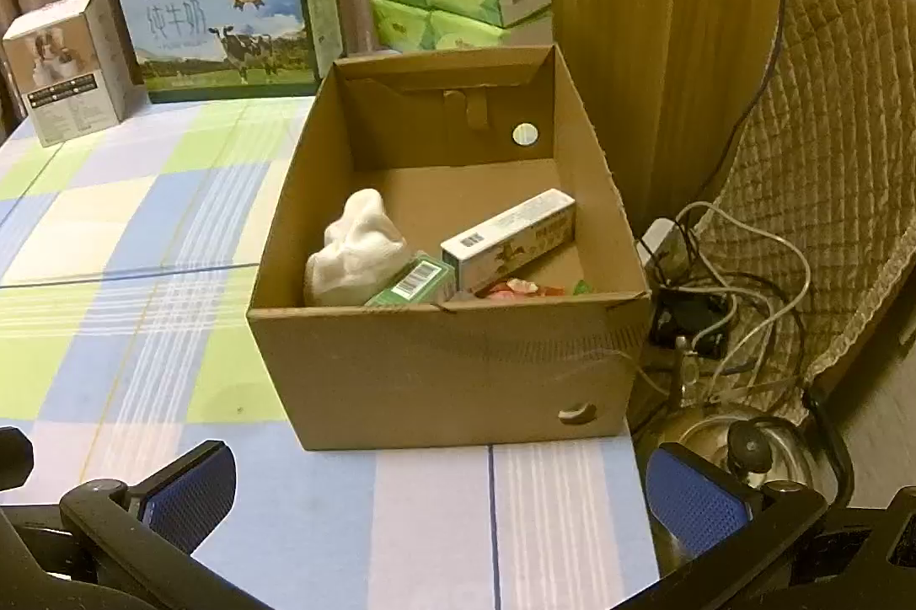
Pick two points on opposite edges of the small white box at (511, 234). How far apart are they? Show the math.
Physical span ≈ 4.6 cm
Edge pixels: (500, 213), (526, 263)
Span in pixels = √((526 − 500)² + (263 − 213)²) = 56 px
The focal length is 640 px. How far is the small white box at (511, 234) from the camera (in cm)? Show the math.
Depth = focal length × physical span ÷ span in pixels = 640 × 4.6 ÷ 56 = 52.6 cm
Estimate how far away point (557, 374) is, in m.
0.36
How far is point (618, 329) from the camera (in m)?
0.33
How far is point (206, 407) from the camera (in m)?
0.46
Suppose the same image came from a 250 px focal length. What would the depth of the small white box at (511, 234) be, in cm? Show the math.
Depth = focal length × physical span ÷ span in pixels = 250 × 4.6 ÷ 56 = 20.5 cm
